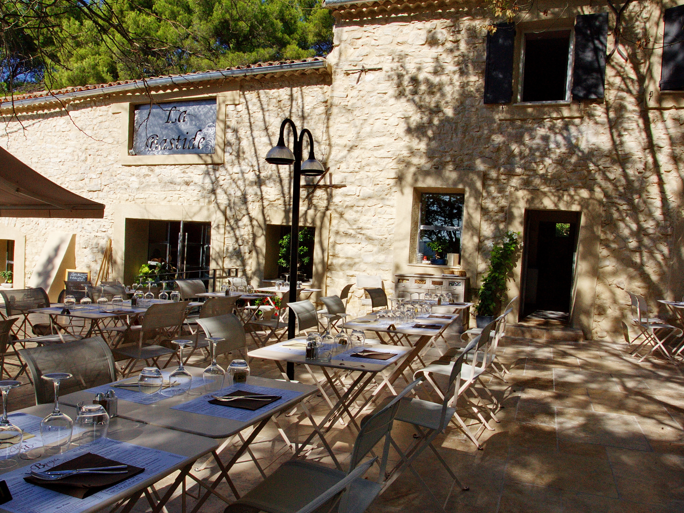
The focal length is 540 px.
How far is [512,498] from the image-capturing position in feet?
10.1

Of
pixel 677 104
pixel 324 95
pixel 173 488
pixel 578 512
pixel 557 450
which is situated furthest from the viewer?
pixel 324 95

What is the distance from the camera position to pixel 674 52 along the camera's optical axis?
8.31m

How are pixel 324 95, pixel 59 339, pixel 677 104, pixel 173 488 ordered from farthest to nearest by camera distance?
1. pixel 324 95
2. pixel 677 104
3. pixel 59 339
4. pixel 173 488

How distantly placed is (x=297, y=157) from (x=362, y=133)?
15.7 feet

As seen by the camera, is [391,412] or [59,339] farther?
[59,339]

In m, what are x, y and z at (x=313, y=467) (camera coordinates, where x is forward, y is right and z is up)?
(2.31, -0.13, -0.92)

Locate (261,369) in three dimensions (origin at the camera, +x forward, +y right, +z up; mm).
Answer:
(5890, -891, -1248)

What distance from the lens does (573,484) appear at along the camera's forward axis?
3.33m

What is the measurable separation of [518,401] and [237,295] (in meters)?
3.47

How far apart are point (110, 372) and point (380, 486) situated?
149 centimetres

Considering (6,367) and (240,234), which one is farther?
(240,234)

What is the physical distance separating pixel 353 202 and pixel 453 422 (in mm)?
5881

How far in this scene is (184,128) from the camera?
1101 cm

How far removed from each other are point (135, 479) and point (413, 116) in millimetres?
8677

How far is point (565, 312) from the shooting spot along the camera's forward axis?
37.5 ft

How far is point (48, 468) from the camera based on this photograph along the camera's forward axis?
1501 mm

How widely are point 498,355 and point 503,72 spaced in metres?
4.65

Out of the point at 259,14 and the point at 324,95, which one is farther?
the point at 259,14

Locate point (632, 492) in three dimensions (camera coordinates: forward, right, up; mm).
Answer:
(3258, 1719, -1404)

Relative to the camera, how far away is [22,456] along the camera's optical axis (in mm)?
1583

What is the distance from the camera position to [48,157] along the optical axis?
1213cm

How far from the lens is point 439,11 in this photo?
9238 mm
